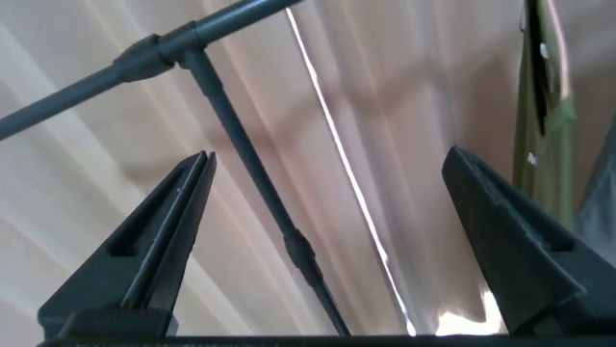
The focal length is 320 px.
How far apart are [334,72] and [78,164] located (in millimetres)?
452

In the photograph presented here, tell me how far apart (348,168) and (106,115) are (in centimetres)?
43.9

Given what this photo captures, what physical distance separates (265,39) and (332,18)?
0.111m

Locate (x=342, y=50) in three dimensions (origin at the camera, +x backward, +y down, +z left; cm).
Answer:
(-52.3, -20.5, -6.4)

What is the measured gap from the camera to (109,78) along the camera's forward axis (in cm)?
26.1

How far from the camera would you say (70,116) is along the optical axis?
466 millimetres

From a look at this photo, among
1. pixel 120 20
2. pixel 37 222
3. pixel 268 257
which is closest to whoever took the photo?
pixel 120 20

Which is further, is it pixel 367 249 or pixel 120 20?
pixel 367 249

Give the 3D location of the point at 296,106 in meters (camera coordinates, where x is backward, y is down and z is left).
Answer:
(-0.558, -0.118, 0.012)

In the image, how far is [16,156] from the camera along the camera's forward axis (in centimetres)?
48.1

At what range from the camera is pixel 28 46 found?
1.312 feet

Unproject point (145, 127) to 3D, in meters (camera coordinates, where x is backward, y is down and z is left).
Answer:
(-0.502, -0.073, 0.255)

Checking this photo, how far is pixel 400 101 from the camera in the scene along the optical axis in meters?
0.594

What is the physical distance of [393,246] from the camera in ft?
2.614

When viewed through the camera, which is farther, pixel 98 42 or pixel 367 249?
pixel 367 249

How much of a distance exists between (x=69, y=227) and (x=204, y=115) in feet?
1.093

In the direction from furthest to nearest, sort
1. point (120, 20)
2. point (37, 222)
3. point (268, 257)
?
point (268, 257) → point (37, 222) → point (120, 20)

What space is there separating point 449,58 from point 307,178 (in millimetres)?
348

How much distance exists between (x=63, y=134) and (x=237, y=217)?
1.056 ft

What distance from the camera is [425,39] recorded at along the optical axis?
0.536m

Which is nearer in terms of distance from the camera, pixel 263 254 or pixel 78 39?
pixel 78 39

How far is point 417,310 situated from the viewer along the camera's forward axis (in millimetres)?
973

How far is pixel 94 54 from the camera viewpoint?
42.1cm
